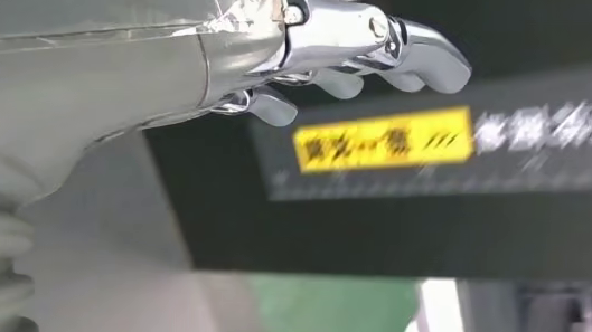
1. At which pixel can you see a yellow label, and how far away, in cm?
column 384, row 140, 23.7cm
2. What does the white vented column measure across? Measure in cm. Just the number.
no white vented column visible
